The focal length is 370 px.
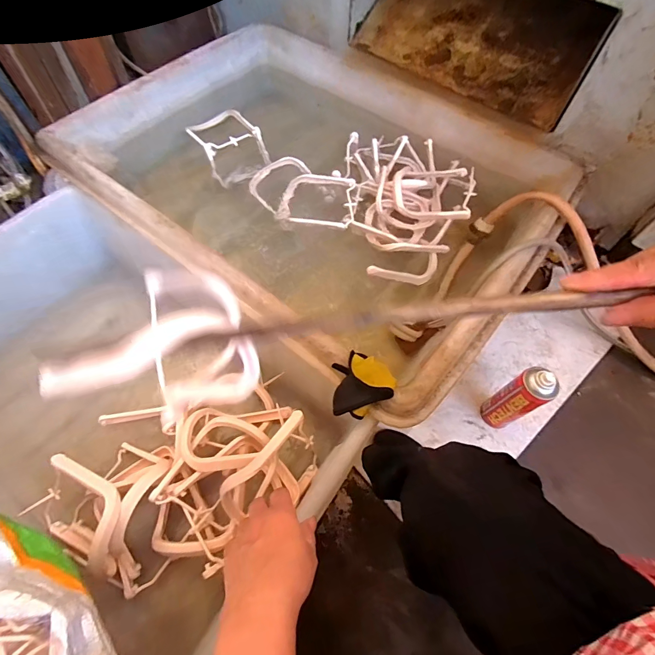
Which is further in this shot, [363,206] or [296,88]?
[296,88]

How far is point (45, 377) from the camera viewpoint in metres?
0.370

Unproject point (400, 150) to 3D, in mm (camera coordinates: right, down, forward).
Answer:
(205, -500, 1042)

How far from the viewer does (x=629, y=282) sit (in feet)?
0.831

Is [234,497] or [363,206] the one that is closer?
[234,497]

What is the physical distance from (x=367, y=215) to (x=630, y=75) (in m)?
0.613

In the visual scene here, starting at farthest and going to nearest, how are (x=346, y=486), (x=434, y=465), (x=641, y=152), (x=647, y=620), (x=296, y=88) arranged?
1. (x=296, y=88)
2. (x=641, y=152)
3. (x=346, y=486)
4. (x=434, y=465)
5. (x=647, y=620)

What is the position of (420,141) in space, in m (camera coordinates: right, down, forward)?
(0.269, -0.539, 1.068)

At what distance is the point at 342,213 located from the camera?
1004 mm

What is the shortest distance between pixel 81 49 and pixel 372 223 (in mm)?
924

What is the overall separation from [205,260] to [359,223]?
1.301 feet

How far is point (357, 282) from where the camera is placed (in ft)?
2.706

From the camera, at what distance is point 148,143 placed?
42.33 inches

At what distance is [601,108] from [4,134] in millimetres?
1399

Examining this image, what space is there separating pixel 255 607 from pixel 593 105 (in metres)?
1.125

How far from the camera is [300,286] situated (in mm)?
809

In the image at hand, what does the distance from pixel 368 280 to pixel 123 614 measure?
2.487ft

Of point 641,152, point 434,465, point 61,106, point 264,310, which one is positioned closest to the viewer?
point 434,465

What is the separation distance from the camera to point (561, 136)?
0.925 metres

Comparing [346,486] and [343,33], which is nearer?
[346,486]

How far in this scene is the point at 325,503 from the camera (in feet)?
1.892

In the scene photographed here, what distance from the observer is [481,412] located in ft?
2.739

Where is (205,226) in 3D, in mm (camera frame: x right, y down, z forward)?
(-313, -260, 946)
